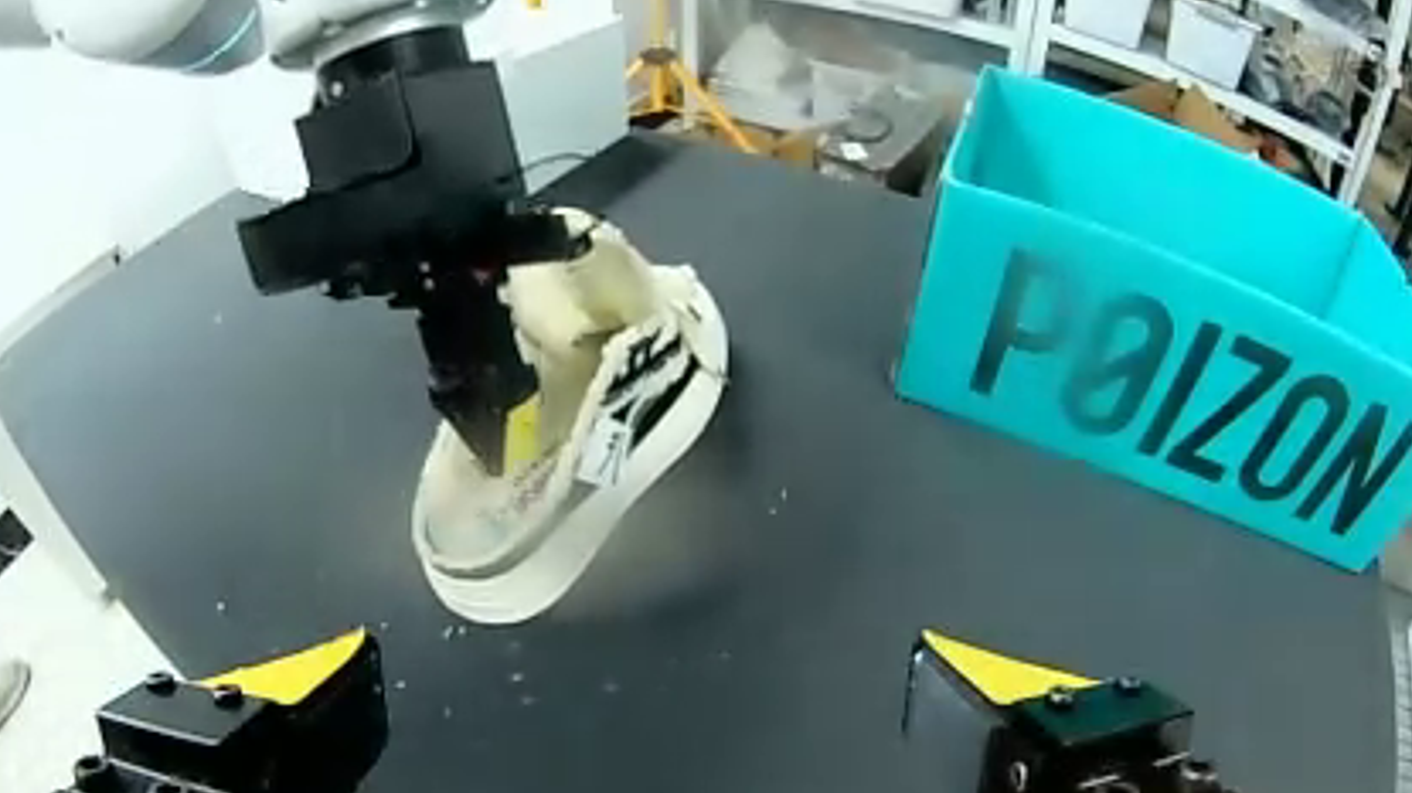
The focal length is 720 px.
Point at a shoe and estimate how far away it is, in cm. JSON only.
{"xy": [624, 335], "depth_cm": 36.1}
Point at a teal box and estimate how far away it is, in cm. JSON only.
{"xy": [1144, 304], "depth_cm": 31.9}
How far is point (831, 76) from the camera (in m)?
2.343
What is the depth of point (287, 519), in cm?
38.4
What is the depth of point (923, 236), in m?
0.602
